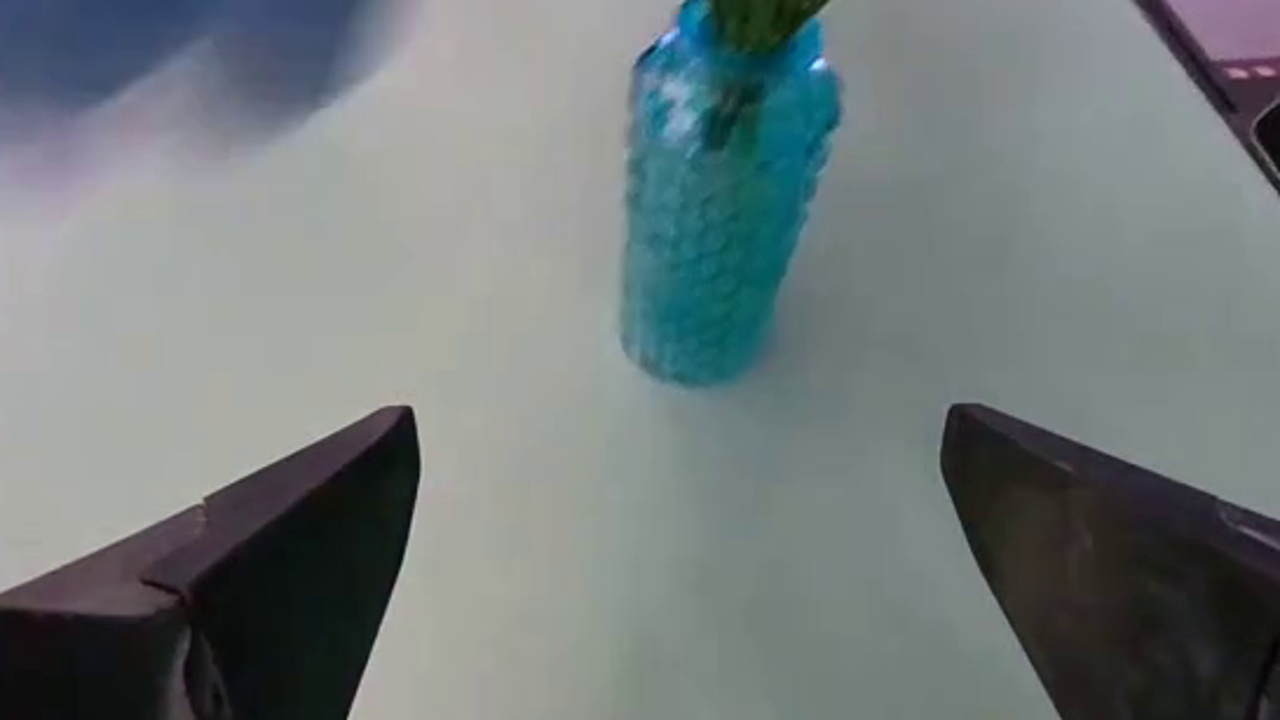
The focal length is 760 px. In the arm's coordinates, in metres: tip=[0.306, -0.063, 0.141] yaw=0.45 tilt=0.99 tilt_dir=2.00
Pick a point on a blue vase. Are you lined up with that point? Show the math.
Blue vase: at (723, 212)
Where the gripper would land if it went straight down: (632, 662)
Gap right in the picture ≈ 0.020 m
Gap up in the picture ≈ 0.089 m
Picture right, in the arm's axes = (cos(yaw), sin(yaw)) = (cos(0.45), sin(0.45)) = (0.900, 0.435)
Picture up, in the arm's axes = (-sin(yaw), cos(yaw)) = (-0.435, 0.900)
Move = gap right · picture right + gap up · picture up = 0.020 · (0.900, 0.435) + 0.089 · (-0.435, 0.900) = (-0.021, 0.089) m
Target = tip + move = (0.306, -0.063) + (-0.021, 0.089) = (0.285, 0.026) m
Length of the move = √((-0.021)² + 0.089²) = 0.091 m
Lined up (within 0.02 m)? 0.091 ≥ 0.02, so no
